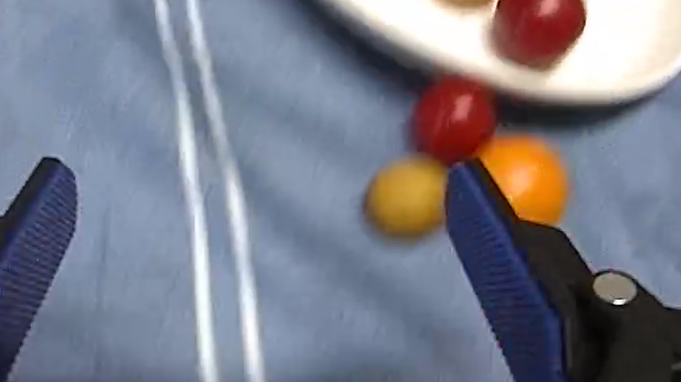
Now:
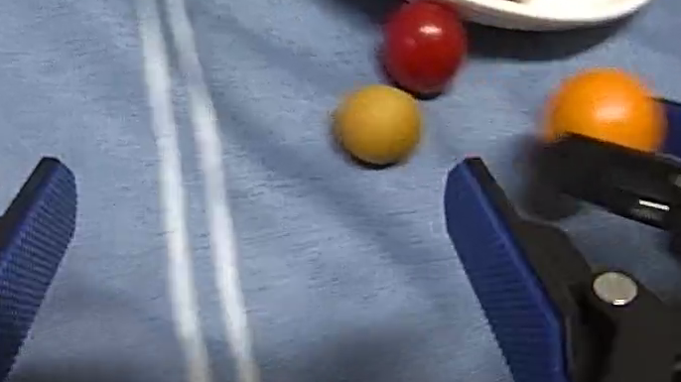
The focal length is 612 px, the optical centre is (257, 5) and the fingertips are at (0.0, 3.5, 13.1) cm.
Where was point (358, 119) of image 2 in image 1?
[386, 196]
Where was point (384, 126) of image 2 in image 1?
[413, 202]
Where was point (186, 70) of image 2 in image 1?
[216, 145]
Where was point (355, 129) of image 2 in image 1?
[384, 206]
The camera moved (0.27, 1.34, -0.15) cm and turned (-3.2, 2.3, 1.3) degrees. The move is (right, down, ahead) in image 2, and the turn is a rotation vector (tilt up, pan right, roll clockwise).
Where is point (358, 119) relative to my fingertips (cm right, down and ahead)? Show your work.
Match in image 1: (386, 196)
Lens distortion: too large to triangulate
Depth by eye ~ 18.4 cm
Right of the camera = (x - centre x) * depth / focal length = (358 - 257) * 18.4 / 612 = 3.0 cm
Down from the camera = (y - centre y) * depth / focal length = (119 - 5) * 18.4 / 612 = 3.4 cm
From the fingertips = (right, down, depth) - fingertips = (3.0, 3.4, 18.4) - (0.0, 3.5, 13.1) = (3.0, -0.1, 5.3) cm
Would the fingertips close on that exact spot? no
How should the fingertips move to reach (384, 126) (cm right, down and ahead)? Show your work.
Match in image 1: (413, 202)
Lens distortion: too large to triangulate
Depth by eye ~ 18.2 cm
Right of the camera ~ 3.9 cm
Down from the camera ~ 3.7 cm
From the fingertips = (right, down, depth) - fingertips = (3.9, 3.7, 18.2) - (0.0, 3.5, 13.1) = (3.9, 0.2, 5.1) cm
Would the fingertips close on that exact spot? no
